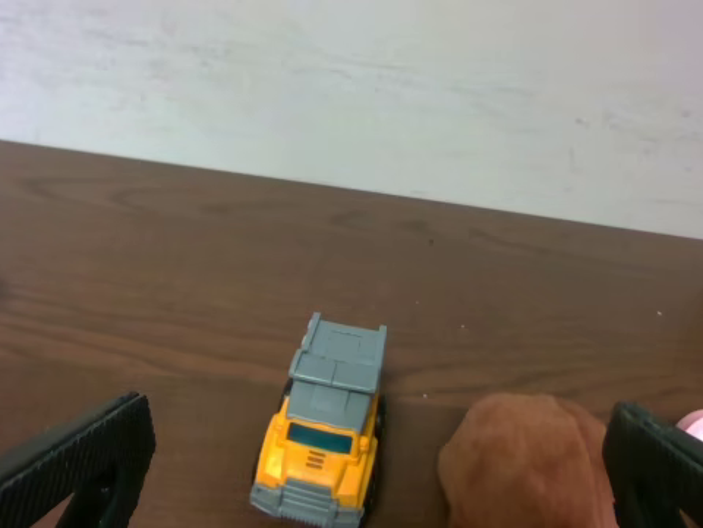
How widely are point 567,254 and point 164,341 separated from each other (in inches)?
17.45

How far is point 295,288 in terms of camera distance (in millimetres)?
422

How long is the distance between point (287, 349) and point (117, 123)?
403 mm

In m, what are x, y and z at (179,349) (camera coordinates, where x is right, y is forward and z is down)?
(-0.122, 0.342, 0.061)

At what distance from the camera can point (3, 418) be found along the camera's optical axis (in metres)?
0.278

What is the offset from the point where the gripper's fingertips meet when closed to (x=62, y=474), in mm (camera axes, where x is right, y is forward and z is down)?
(-46, -24, -3)

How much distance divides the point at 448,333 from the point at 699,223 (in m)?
0.474

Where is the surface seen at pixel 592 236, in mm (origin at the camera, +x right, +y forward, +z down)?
(311, 598, -35)

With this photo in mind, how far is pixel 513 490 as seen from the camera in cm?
21.2

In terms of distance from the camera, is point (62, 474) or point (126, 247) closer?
point (62, 474)

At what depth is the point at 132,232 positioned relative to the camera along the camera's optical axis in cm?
46.3

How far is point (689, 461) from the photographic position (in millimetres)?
69

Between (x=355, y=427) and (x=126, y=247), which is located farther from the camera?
(x=126, y=247)

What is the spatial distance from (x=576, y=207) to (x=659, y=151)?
0.387 ft

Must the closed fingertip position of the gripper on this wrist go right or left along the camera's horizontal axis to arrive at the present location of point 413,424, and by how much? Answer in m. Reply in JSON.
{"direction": "right", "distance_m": 0.038}

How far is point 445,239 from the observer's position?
535mm

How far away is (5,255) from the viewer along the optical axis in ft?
1.333

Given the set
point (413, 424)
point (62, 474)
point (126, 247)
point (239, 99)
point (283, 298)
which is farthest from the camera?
point (239, 99)

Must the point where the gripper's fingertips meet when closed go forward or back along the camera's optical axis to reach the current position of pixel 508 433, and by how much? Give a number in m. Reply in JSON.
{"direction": "forward", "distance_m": 0.126}

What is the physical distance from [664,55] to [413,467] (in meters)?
0.538

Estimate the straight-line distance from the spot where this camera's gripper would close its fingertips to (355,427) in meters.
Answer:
0.146

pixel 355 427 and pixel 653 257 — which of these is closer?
pixel 355 427

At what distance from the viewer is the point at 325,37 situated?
525 millimetres

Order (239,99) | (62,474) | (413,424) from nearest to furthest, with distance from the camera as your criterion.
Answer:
(62,474) → (413,424) → (239,99)

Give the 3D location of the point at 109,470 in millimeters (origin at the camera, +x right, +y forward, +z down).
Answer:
(-42, 84, 36)

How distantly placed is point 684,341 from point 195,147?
0.576 m

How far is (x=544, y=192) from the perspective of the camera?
0.613 m
